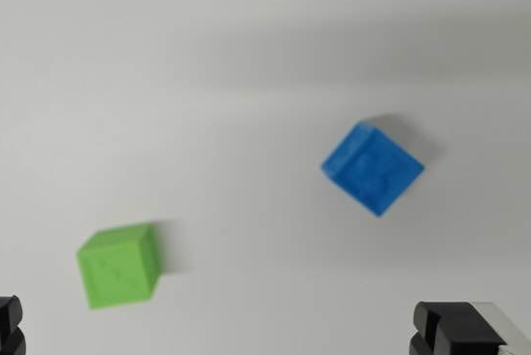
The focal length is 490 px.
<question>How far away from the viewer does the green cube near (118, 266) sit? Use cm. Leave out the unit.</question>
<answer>42.3</answer>
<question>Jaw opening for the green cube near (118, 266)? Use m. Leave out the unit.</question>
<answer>0.078</answer>
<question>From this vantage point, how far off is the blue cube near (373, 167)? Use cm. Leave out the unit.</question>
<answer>39.9</answer>
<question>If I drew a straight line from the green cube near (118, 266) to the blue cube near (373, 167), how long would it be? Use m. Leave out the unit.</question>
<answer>0.229</answer>
